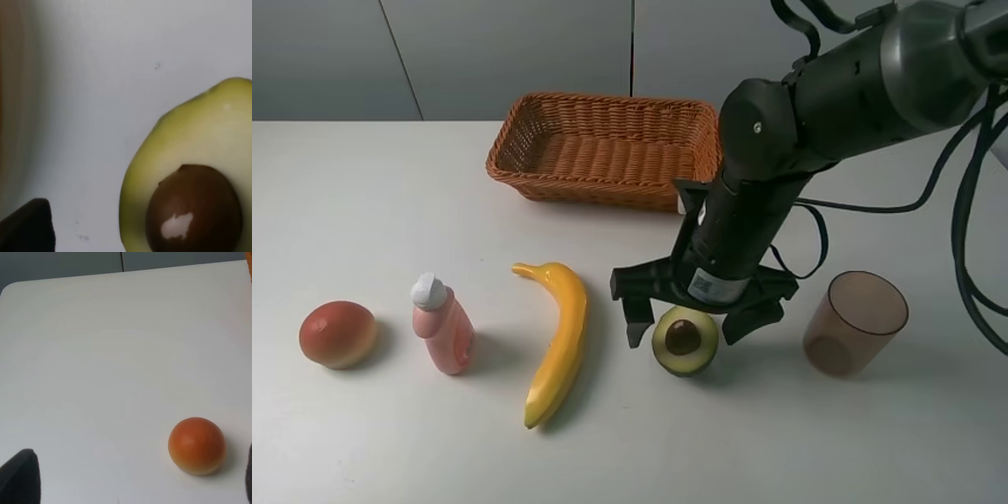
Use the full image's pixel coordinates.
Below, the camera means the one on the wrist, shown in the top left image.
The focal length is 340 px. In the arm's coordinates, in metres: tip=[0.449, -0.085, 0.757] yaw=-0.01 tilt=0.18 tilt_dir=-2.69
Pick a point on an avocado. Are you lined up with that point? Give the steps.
Avocado: pixel (216, 178)
Where the gripper would land: (183, 211)
Offset right in the image ≈ 0.011 m
Offset up in the image ≈ 0.019 m
Image right, in the arm's axes = (cos(yaw), sin(yaw)) = (cos(-0.01), sin(-0.01)) = (1.000, -0.010)
Image up, in the arm's axes = (-sin(yaw), cos(yaw)) = (0.010, 1.000)
Move = offset right · image right + offset up · image up = 0.011 · (1.000, -0.010) + 0.019 · (0.010, 1.000) = (0.011, 0.019) m
Goal = tip + move = (0.449, -0.085) + (0.011, 0.019) = (0.460, -0.066) m
Length of the move = √(0.011² + 0.019²) = 0.022 m
Lined up (within 0.02 m)? 0.022 ≥ 0.02, so no
